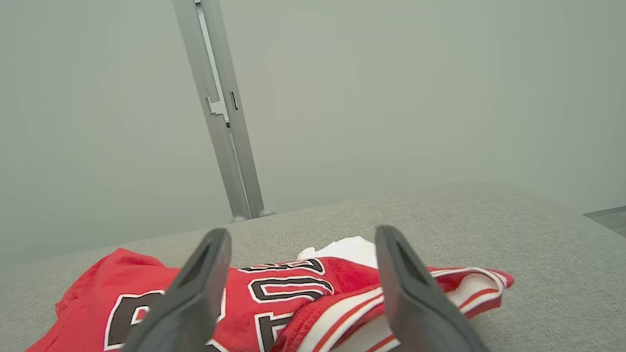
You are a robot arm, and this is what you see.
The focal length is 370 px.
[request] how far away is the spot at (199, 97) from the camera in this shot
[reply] 715 mm
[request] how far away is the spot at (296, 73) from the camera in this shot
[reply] 736 mm
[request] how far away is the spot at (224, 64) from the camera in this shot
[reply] 709 mm
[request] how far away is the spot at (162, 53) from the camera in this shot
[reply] 679 mm
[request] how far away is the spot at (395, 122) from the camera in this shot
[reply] 796 mm
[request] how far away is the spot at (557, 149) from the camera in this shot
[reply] 872 mm
